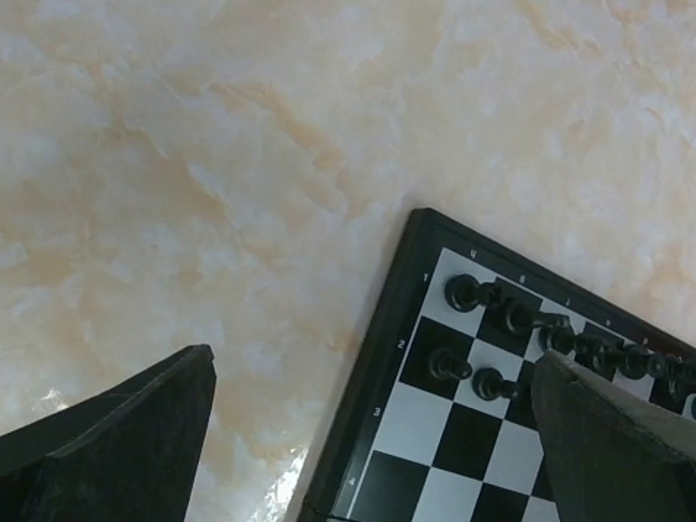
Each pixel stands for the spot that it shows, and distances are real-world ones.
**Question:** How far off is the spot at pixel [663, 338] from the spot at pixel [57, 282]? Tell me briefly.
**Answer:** 30.8 cm

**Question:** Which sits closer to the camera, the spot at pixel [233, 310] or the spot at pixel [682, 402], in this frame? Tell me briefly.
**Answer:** The closer one is the spot at pixel [233, 310].

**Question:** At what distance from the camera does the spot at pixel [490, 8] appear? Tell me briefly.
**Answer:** That's 29.2 cm.

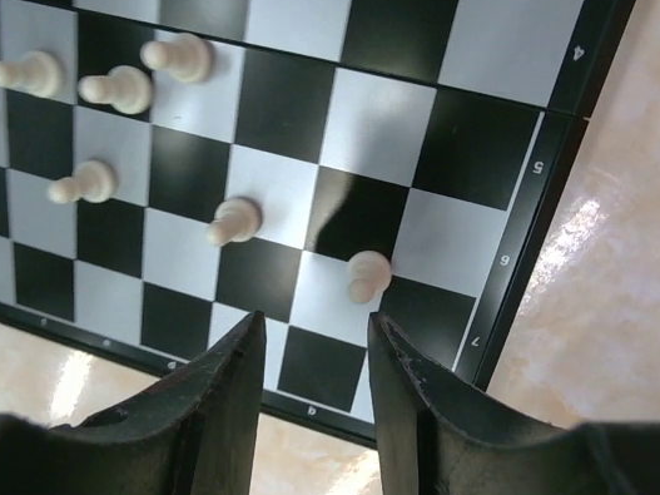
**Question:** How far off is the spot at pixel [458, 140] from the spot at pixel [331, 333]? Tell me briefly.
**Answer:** 8.4 cm

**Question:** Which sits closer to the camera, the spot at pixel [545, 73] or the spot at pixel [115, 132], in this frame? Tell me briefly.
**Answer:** The closer one is the spot at pixel [545, 73].

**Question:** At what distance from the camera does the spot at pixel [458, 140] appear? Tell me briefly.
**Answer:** That's 15.4 cm.

